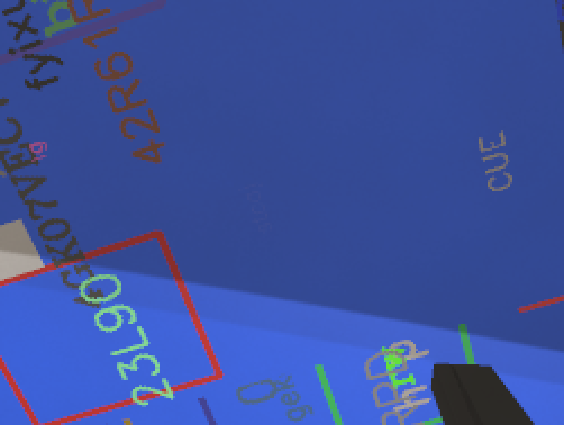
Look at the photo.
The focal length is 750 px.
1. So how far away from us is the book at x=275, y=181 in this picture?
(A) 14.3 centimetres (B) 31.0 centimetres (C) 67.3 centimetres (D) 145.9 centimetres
A
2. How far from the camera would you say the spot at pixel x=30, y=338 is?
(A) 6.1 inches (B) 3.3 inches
A
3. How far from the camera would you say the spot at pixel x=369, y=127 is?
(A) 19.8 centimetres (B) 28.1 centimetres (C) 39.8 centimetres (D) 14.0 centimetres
D
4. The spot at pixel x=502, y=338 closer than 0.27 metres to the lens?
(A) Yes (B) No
A
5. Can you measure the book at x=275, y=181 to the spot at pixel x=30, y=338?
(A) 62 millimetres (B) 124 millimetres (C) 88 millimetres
A
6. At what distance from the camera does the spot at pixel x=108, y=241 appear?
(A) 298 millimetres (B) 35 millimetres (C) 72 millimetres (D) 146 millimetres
D
